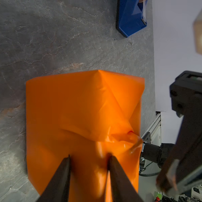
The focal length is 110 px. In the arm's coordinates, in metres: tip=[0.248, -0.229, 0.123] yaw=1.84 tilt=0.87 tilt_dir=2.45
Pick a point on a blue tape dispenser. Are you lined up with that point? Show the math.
Blue tape dispenser: at (131, 17)
Spot straight below the gripper: (33, 134)
Gap right in the image: about 0.229 m
Gap up in the image: about 0.249 m
Image right, in the arm's axes = (cos(yaw), sin(yaw)) = (cos(1.84), sin(1.84)) = (-0.266, 0.964)
Image up, in the arm's axes = (-sin(yaw), cos(yaw)) = (-0.964, -0.266)
Move = gap right * image right + gap up * image up = 0.229 * (-0.266, 0.964) + 0.249 * (-0.964, -0.266) = (-0.301, 0.155) m
New position = tip + move = (0.248, -0.229) + (-0.301, 0.155) = (-0.053, -0.074) m
Length of the move = sqrt((-0.301)^2 + 0.155^2) = 0.339 m
Lined up (within 0.02 m)? 0.339 >= 0.02, so no
